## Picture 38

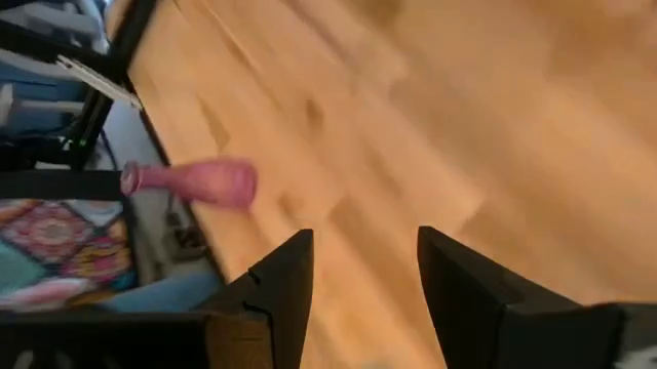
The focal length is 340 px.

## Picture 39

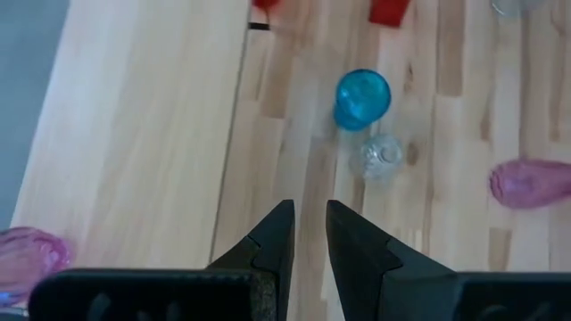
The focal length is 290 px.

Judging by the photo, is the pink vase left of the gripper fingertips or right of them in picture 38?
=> left
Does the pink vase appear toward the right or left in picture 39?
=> right
